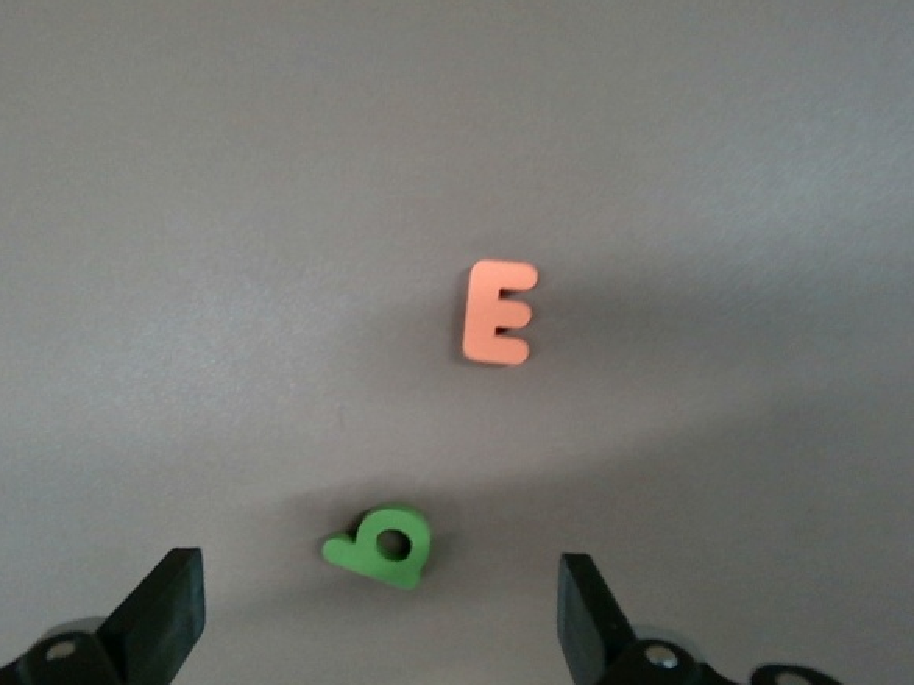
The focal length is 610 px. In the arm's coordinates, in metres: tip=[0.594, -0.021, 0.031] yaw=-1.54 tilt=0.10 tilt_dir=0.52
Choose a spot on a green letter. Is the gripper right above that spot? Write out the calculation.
Green letter: at (379, 545)
Spot straight below the gripper: (394, 540)
Gap right in the image ≈ -0.005 m
Gap up in the image ≈ -0.001 m
Image right, in the arm's axes = (cos(yaw), sin(yaw)) = (cos(-1.54), sin(-1.54)) = (0.031, -1.000)
Image up, in the arm's axes = (-sin(yaw), cos(yaw)) = (1.000, 0.031)
Move = gap right * image right + gap up * image up = -0.005 * (0.031, -1.000) + (-0.001) * (1.000, 0.031) = (-0.001, 0.005) m
Target = tip + move = (0.594, -0.021) + (-0.001, 0.005) = (0.593, -0.016) m
Length of the move = sqrt((-0.001)^2 + 0.005^2) = 0.005 m
Lined up (within 0.02 m)? 0.005 < 0.02, so yes
